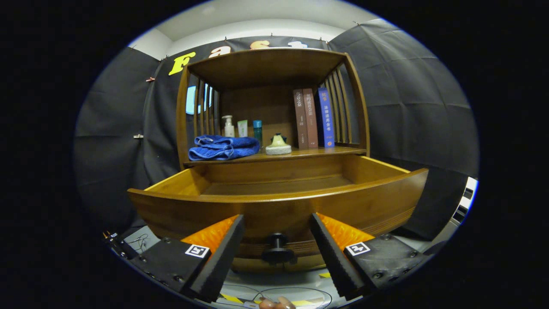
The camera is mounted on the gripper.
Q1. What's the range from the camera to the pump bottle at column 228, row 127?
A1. Depth: 59.7 cm.

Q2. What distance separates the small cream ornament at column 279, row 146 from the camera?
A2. Depth: 40.3 cm.

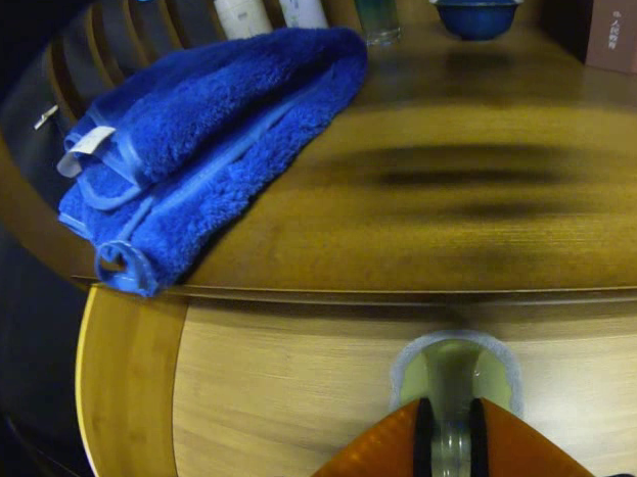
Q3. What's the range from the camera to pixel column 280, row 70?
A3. Depth: 14.9 cm.

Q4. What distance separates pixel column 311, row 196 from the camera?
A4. Depth: 14.0 cm.

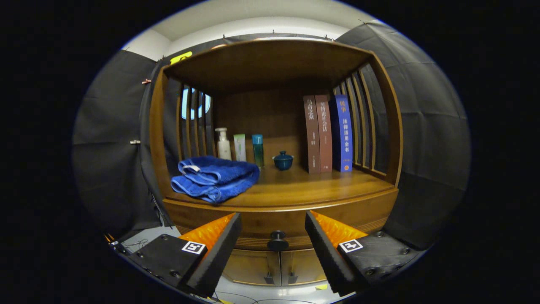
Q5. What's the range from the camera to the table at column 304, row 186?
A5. Depth: 32.2 cm.

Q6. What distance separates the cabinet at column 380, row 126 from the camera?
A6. Depth: 63.3 cm.

